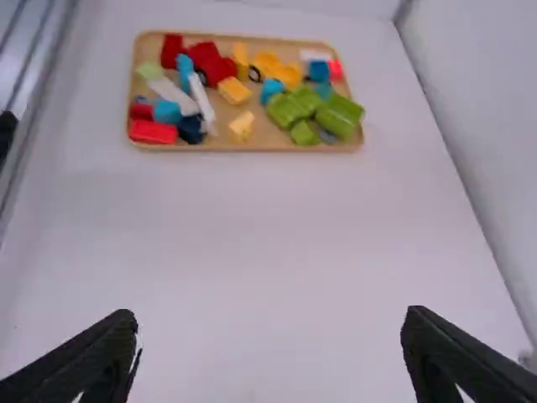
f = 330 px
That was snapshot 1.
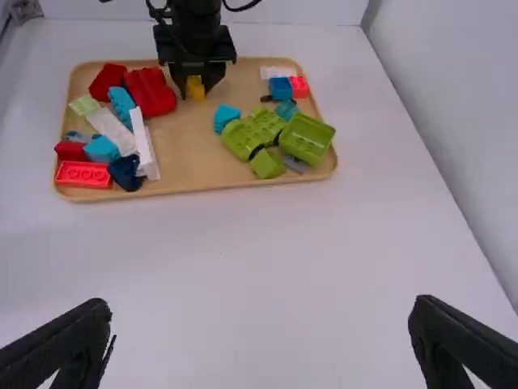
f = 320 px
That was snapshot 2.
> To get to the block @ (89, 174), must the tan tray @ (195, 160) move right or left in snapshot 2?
Left.
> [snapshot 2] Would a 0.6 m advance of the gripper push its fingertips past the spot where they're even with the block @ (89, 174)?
Yes.
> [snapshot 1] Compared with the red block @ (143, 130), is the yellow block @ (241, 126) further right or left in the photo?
Right.
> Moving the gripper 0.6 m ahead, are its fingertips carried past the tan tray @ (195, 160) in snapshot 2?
Yes.
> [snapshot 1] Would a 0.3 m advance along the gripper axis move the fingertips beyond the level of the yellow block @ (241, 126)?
No.
